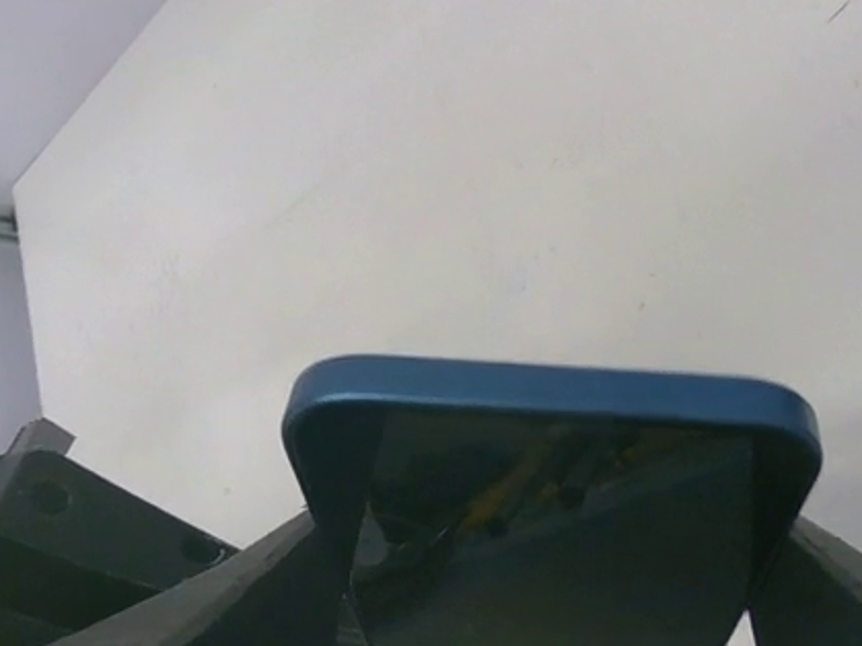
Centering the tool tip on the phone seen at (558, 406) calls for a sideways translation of 0.1 inches right.
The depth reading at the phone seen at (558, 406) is 4.1 inches.
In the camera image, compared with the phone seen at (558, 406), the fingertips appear lower.
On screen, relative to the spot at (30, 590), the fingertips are higher.
